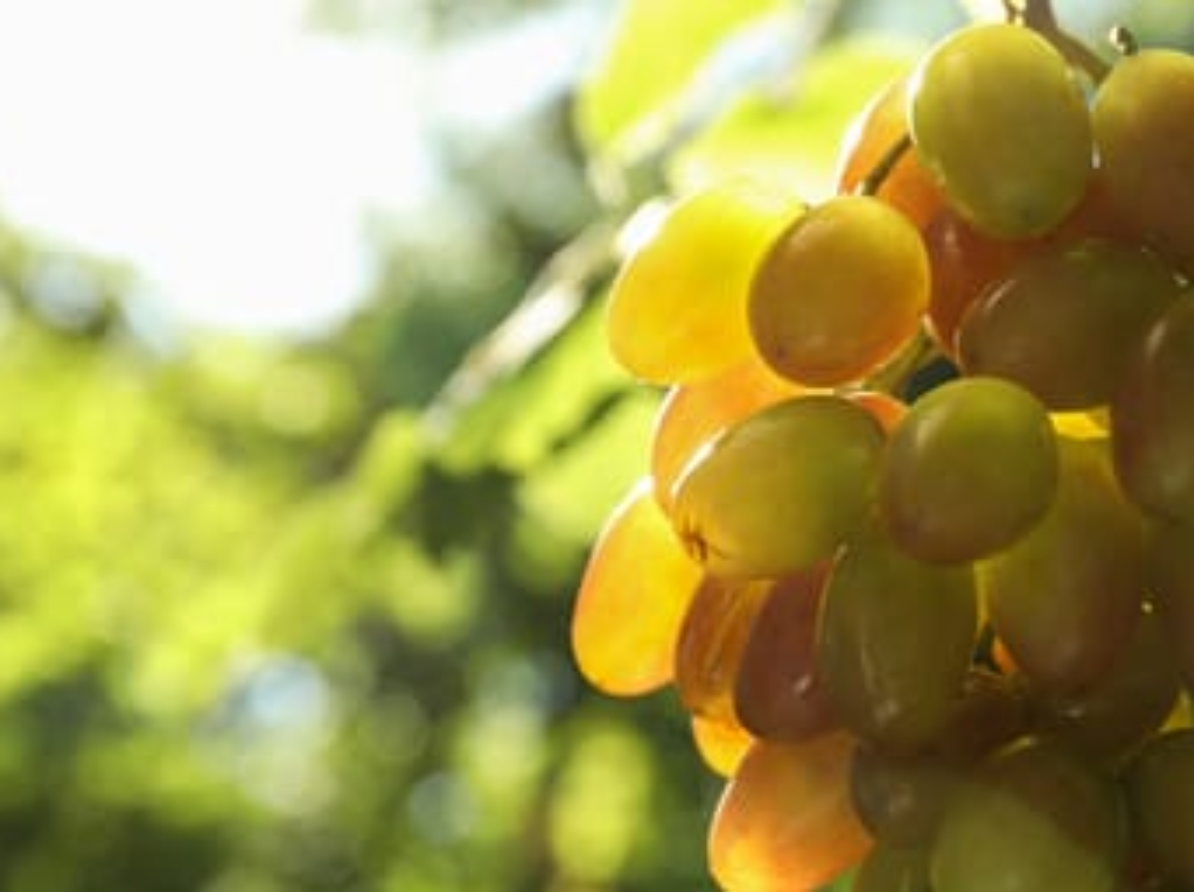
Prompt: Tell me the distance between the point at (1164, 78) and the green grape located at (1069, 578).
[A] 2.3 in
[B] 5.9 in
[C] 3.7 in
Response: [A]

Prompt: Length of the straight line joining the point at (971, 250) and the point at (992, 264)?
Response: 0.1 in

Prompt: What is the depth value of the green grape located at (1069, 578)?
[A] 13.8 in
[B] 26.3 in
Response: [A]

Prompt: depth from camera for the point at (1171, 767)
[A] 13.9 in
[B] 7.0 in
[C] 3.6 in
[D] 27.4 in
Response: [A]

Prompt: What's the range from the camera to the point at (971, 250)?
[A] 9.5 in
[B] 14.7 in
Response: [B]

